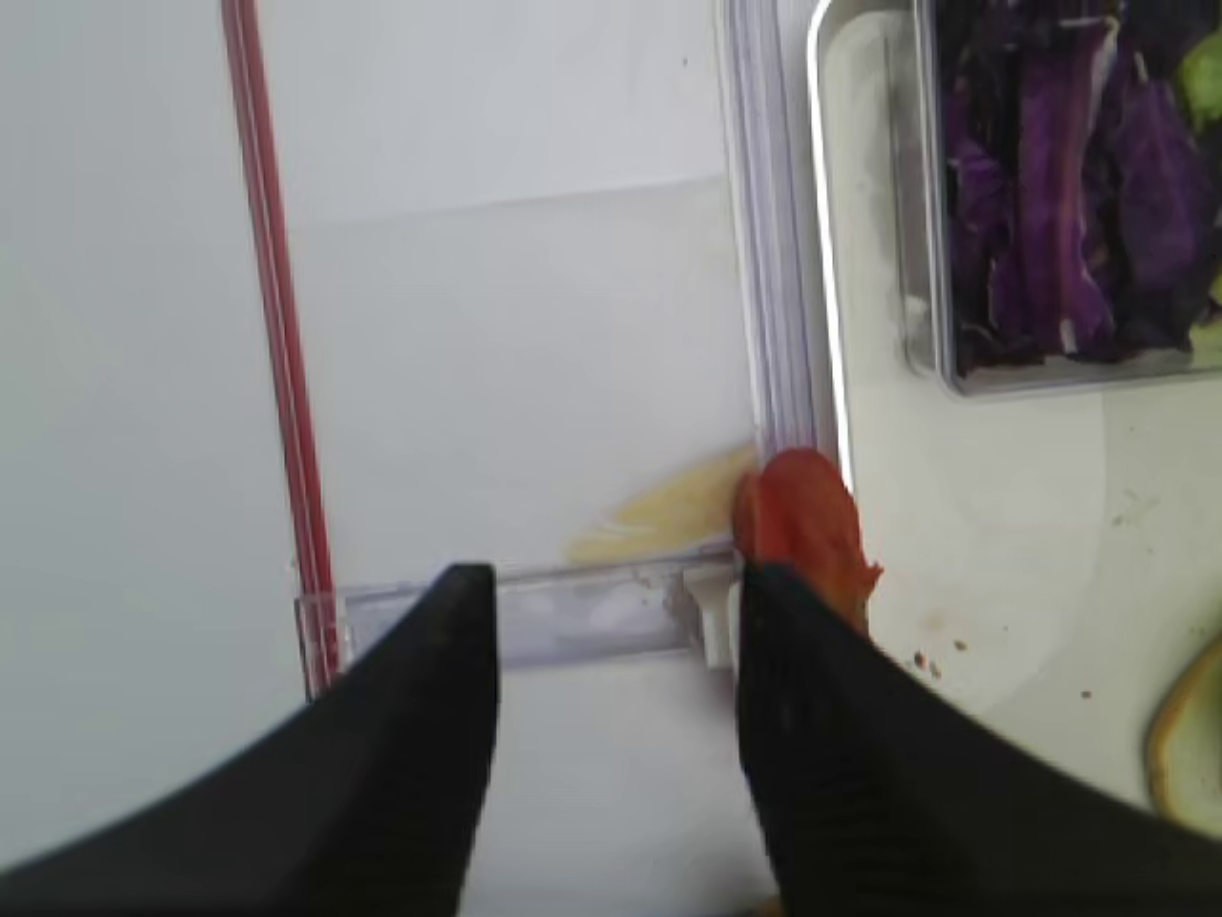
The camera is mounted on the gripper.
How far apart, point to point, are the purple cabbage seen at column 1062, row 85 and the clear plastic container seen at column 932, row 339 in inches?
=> 3 inches
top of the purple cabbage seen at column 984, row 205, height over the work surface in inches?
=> 1 inch
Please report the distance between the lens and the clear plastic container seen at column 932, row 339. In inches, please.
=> 11 inches
